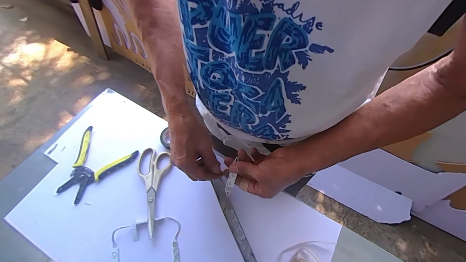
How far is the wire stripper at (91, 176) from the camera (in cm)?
48.7
